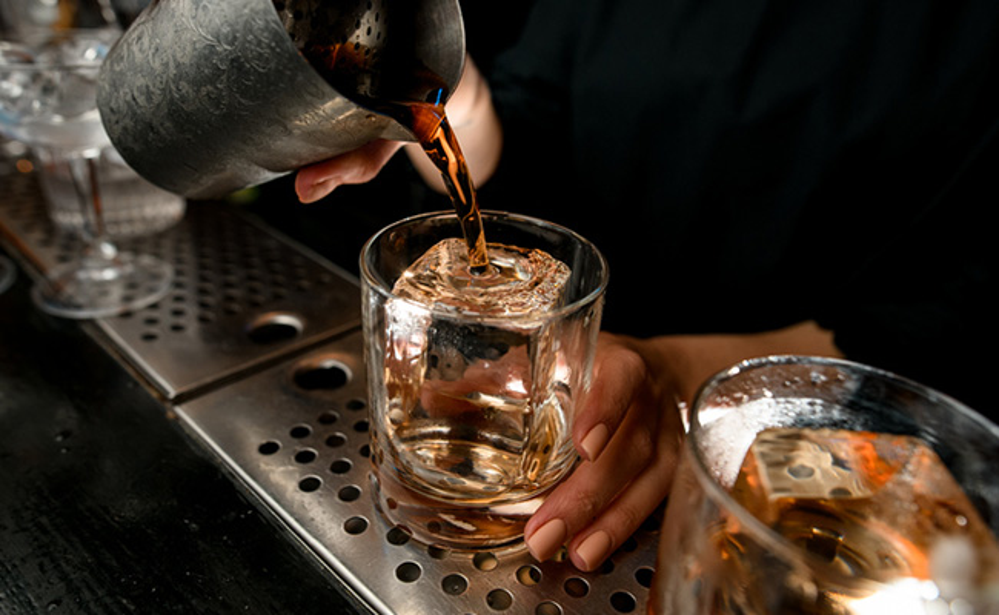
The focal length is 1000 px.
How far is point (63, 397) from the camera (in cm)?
42.0
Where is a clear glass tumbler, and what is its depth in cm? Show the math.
Position in the image: (475, 385)
Endpoints: (454, 548), (497, 212)
Size in pixels = sqrt((497 - 454)^2 + (548 - 212)^2) = 339 px
Actual size: about 11.4 cm
Distance from the camera = focal length * actual size / size in pixels = 1000 * 11.4 / 339 = 33.6 cm
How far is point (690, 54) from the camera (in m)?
0.548
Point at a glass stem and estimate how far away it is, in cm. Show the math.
Position in the image: (91, 206)
Endpoints: (80, 156), (102, 260)
Size in pixels = sqrt((102 - 80)^2 + (260 - 156)^2) = 106 px
Actual size: about 5.6 cm
Distance from the camera = focal length * actual size / size in pixels = 1000 * 5.6 / 106 = 52.8 cm
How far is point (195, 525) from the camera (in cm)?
35.9
